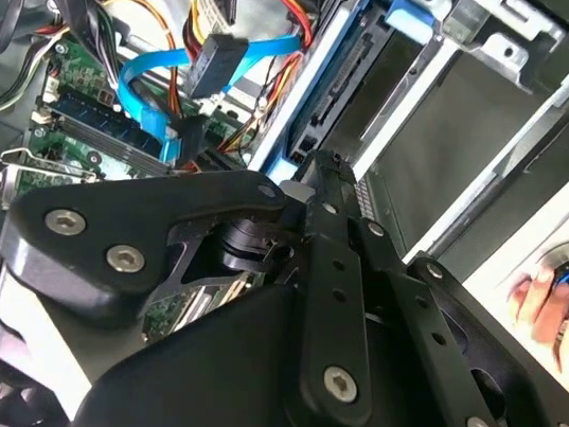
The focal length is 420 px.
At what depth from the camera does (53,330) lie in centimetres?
6.5

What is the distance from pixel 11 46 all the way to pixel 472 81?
31.5 centimetres

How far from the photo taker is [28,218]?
0.225 ft

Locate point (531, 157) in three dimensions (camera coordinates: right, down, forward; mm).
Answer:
(91, -21, 151)

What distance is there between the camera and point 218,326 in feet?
0.234

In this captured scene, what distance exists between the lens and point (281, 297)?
85 millimetres

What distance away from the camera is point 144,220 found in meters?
0.082

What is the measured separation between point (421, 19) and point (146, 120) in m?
0.099

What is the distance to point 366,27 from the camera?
0.496 ft

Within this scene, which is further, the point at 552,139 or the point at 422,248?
the point at 422,248

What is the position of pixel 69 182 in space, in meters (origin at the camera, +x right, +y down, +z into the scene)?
(-0.177, -0.025, 0.349)

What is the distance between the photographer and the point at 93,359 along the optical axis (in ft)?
0.210

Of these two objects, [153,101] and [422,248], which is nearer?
[422,248]

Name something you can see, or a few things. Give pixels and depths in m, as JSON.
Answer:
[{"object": "black plug", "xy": [218, 60], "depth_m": 0.132}, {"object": "disk", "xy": [354, 83], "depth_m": 0.161}]

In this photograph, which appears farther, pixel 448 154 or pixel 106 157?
pixel 106 157

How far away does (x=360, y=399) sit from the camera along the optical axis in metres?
0.062

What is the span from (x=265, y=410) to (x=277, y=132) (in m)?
0.132
